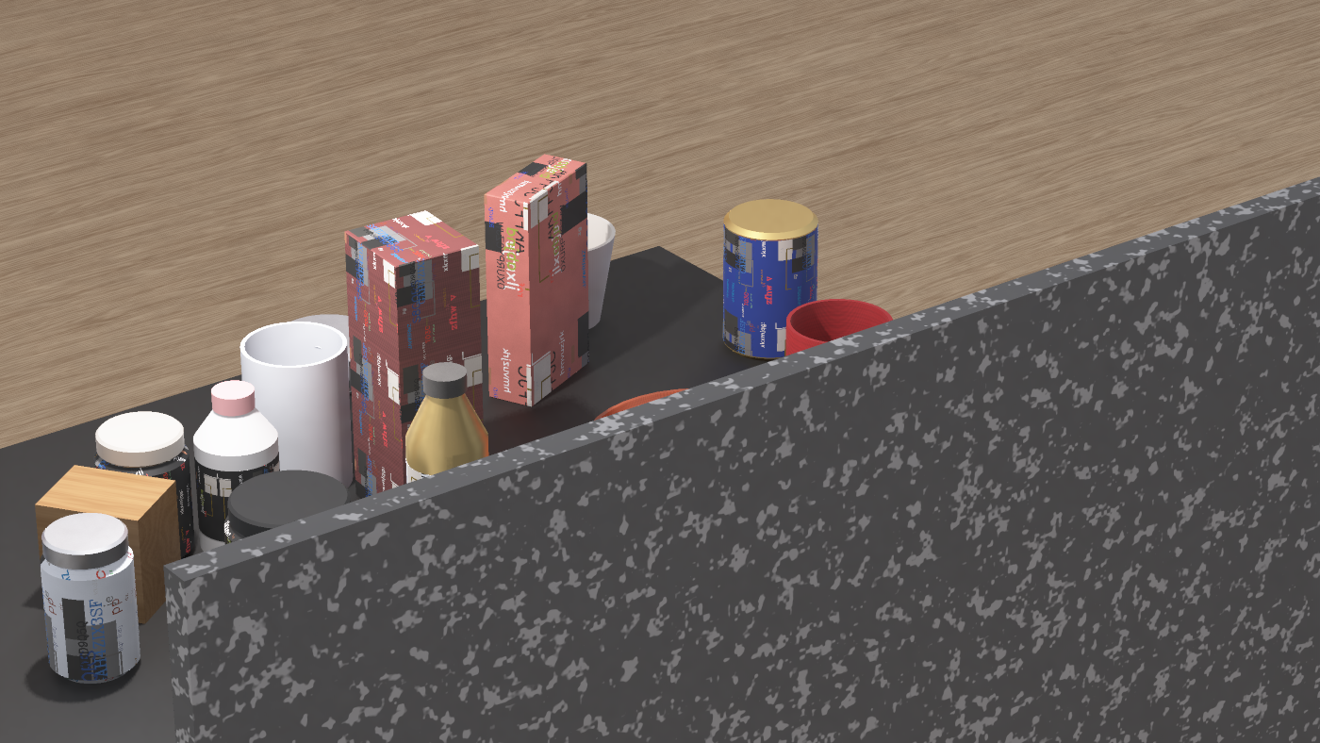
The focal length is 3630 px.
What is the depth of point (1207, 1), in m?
5.520
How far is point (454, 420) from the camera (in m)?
2.466
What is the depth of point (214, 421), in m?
2.537
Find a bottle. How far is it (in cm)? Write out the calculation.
Position in the image: (229, 454)
Edges: (195, 467), (278, 462)
Apparent size = sqrt((278 - 195)^2 + (467 - 462)^2) = 83 px
Real size ≈ 5.8 cm
Depth = focal length * real size / apparent size = 3630 * 5.8 / 83 = 253.7 cm
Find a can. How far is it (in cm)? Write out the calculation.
Position in the image: (767, 273)
Edges: (723, 280), (816, 280)
Apparent size = 816 - 723 = 93 px
Real size ≈ 7.3 cm
Depth = focal length * real size / apparent size = 3630 * 7.3 / 93 = 284.9 cm
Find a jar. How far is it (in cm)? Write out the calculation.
Position in the image: (90, 598)
Edges: (83, 513), (96, 683)
Apparent size = sqrt((96 - 83)^2 + (683 - 513)^2) = 170 px
Real size ≈ 11.3 cm
Depth = focal length * real size / apparent size = 3630 * 11.3 / 170 = 241.3 cm
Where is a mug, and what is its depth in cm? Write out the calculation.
Position in the image: (303, 394)
Edges: (255, 407), (349, 403)
Apparent size = sqrt((349 - 255)^2 + (407 - 403)^2) = 94 px
Real size ≈ 6.8 cm
Depth = focal length * real size / apparent size = 3630 * 6.8 / 94 = 262.6 cm
